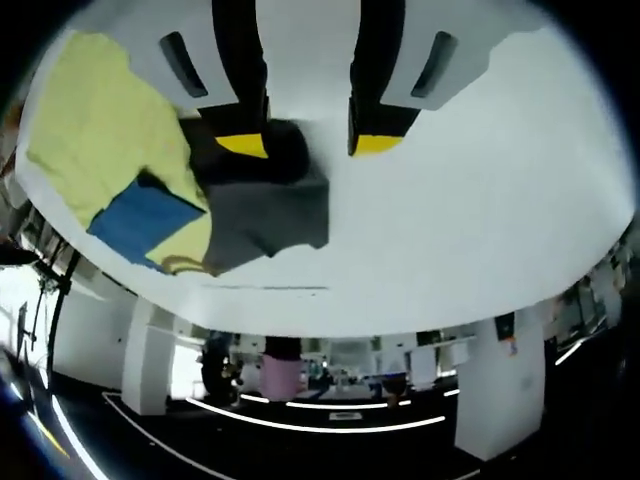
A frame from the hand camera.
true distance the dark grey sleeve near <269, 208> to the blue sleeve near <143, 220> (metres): 0.191
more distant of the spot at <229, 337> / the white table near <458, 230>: spot at <229, 337>
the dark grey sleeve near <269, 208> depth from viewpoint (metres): 0.198
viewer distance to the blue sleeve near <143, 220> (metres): 0.223
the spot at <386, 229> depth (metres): 0.234
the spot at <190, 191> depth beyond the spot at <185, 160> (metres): 0.030
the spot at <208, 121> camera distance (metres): 0.068
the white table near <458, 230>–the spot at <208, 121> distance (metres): 0.278
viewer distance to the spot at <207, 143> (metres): 0.142
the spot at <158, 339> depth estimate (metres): 3.174
